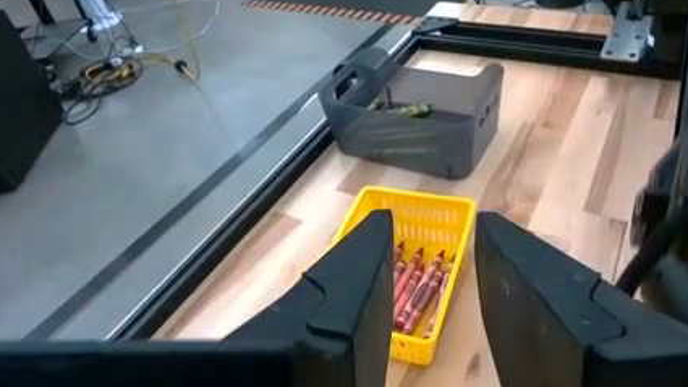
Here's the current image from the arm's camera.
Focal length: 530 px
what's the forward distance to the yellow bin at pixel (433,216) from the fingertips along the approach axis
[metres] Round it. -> 0.35 metres ahead.
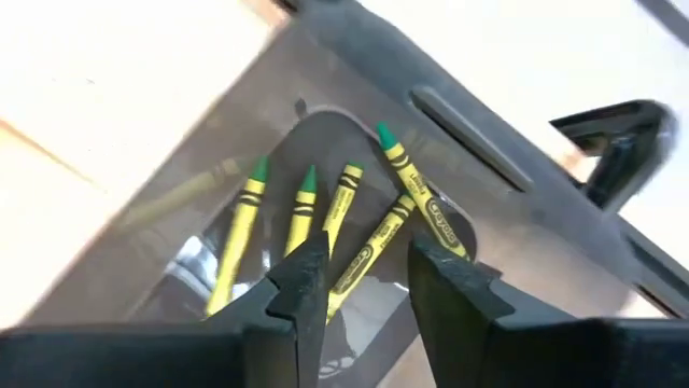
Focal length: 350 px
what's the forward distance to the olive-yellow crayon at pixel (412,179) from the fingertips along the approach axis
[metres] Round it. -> 0.08 metres ahead.
